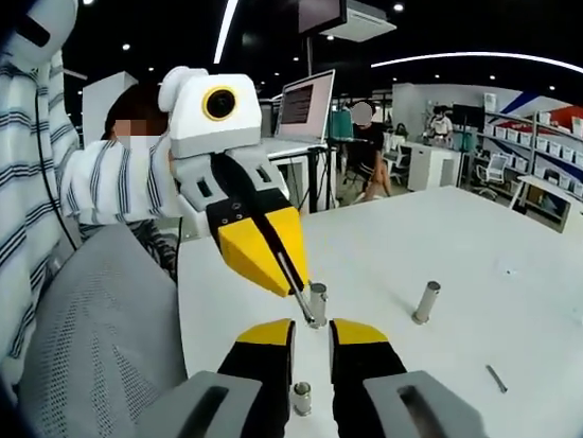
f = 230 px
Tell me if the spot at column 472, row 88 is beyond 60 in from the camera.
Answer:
Yes
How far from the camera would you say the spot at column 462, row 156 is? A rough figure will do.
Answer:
2.87 m
